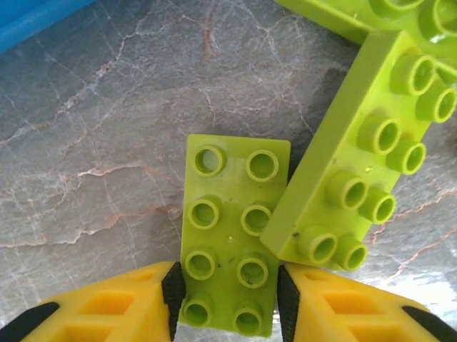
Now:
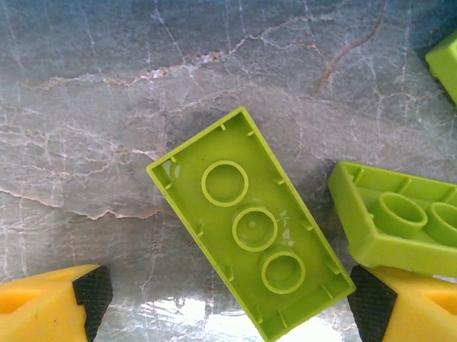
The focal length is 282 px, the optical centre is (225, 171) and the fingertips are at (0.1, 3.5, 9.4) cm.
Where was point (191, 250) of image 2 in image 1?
[160, 239]
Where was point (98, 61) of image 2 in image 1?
[22, 115]
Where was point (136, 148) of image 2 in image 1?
[80, 171]
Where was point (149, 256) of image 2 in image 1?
[129, 257]
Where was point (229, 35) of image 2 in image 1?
[110, 44]
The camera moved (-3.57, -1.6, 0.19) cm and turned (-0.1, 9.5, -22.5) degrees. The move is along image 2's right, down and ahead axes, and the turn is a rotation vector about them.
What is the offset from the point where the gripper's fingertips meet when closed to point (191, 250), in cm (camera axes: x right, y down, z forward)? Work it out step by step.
Match in image 1: (160, 239)
Lens distortion: small
Corrected for the turn = (160, 239) rotated by (0.1, -9.5, 22.5) degrees = (87, 201)
Parallax in x = 87 - 191 = -104 px
Pixels from centre = 87 - 225 = -138 px
Depth = (focal length * move right - pixels from centre * move ahead) / parallax = (282 * (-3.57) - (-138) * 0.19) / (-104) = (-1006.74 - (-26.22)) / (-104) = -980.52 / (-104) = 9.4 cm
Right of the camera = (x - centre x) * depth / focal length = (191 - 225) * 9.4 / 282 = -1.1 cm
Down from the camera = (y - centre y) * depth / focal length = (250 - 171) * 9.4 / 282 = 2.6 cm
From the fingertips = (right, down, depth) - fingertips = (-1.1, 2.6, 9.4) - (0.1, 3.5, 9.4) = (-1.2, -0.9, 0.0) cm
Would the fingertips close on that exact spot? yes
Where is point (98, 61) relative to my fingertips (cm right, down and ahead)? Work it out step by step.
Match in image 1: (22, 115)
Lens distortion: small
Corrected for the turn = (22, 115) rotated by (0.1, -9.5, 22.5) degrees = (-13, 13)
Parallax in x = -13 - 98 = -111 px
Pixels from centre = -13 - 225 = -238 px
Depth = (focal length * move right - pixels from centre * move ahead) / parallax = (282 * (-3.57) - (-238) * 0.19) / (-111) = (-1006.74 - (-45.22)) / (-111) = -961.52 / (-111) = 8.7 cm
Right of the camera = (x - centre x) * depth / focal length = (98 - 225) * 8.7 / 282 = -3.9 cm
Down from the camera = (y - centre y) * depth / focal length = (61 - 171) * 8.7 / 282 = -3.4 cm
From the fingertips = (right, down, depth) - fingertips = (-3.9, -3.4, 8.7) - (0.1, 3.5, 9.4) = (-4.0, -6.9, -0.7) cm
Would the fingertips close on that exact spot? no
